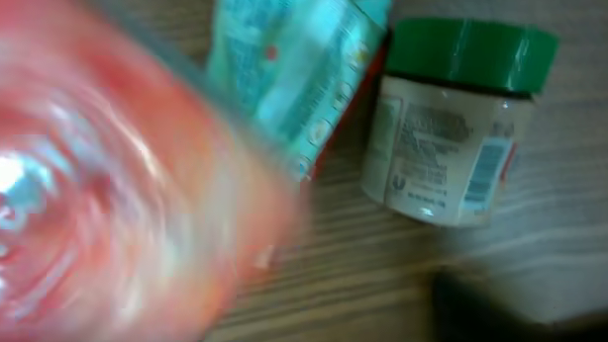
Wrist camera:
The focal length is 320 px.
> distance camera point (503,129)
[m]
0.125 meters
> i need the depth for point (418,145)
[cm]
13.3 centimeters
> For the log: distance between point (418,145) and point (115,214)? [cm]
13.7 centimeters
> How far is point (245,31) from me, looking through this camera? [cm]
12.1 centimeters
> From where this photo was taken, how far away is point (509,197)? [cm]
22.7 centimeters
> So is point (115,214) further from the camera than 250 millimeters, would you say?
No
